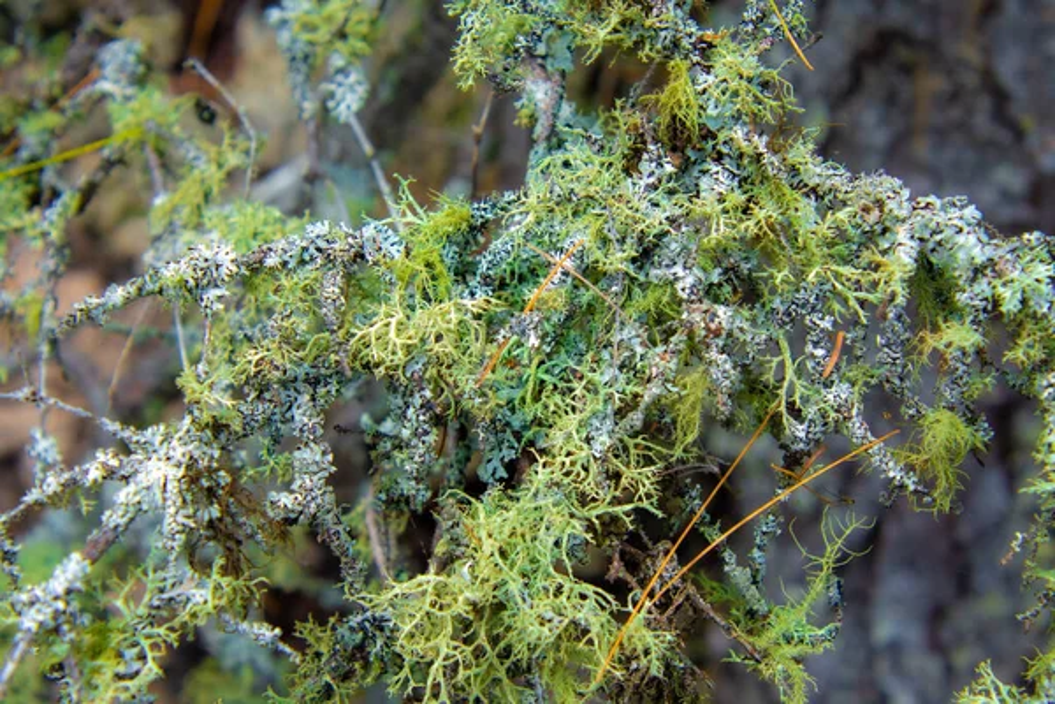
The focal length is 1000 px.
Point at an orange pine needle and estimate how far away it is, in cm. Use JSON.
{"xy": [725, 535], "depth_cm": 21.5}
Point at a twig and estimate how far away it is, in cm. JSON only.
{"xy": [236, 110], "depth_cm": 29.5}
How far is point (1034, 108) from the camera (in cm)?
29.8
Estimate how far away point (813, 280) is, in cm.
20.8
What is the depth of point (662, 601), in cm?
21.6
